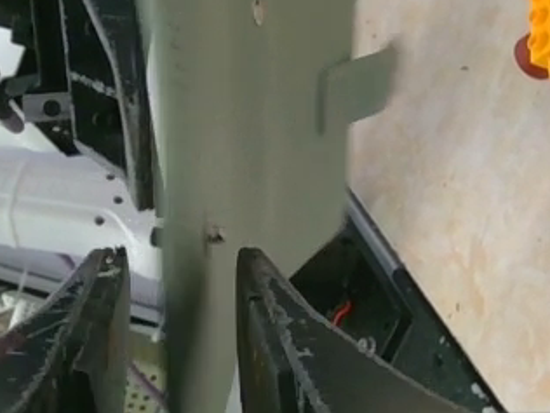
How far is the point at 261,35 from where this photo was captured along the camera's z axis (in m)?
0.18

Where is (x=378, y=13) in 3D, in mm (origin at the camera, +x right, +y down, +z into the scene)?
(93, -176, 686)

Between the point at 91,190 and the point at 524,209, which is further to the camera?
the point at 91,190

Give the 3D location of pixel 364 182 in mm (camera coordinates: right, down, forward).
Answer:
(71, -21, 617)

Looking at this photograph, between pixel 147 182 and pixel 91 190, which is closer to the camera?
pixel 147 182

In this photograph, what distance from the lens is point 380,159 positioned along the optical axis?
23.91 inches

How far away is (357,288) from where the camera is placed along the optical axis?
21.99 inches

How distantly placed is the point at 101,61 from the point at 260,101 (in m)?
0.07

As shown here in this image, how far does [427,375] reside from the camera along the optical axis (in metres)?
0.46

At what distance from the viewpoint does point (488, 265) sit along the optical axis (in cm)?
44.2

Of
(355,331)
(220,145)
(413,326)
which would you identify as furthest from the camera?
(355,331)

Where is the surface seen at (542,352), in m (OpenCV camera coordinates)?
(0.128, 0.070, 0.383)

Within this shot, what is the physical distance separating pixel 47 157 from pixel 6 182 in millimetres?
33

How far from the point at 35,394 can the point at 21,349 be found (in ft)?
0.05

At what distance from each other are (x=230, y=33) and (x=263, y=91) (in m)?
0.02

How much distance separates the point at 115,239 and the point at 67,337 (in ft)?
1.40

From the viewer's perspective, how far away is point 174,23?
0.496 ft

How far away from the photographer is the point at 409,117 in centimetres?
57.5

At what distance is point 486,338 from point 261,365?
13.25 inches

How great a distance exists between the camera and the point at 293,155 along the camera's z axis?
21.2 centimetres

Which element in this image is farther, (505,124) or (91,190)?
(91,190)

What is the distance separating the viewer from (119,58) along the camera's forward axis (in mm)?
197

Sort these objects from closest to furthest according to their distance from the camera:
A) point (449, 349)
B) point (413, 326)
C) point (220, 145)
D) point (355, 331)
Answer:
point (220, 145), point (449, 349), point (413, 326), point (355, 331)
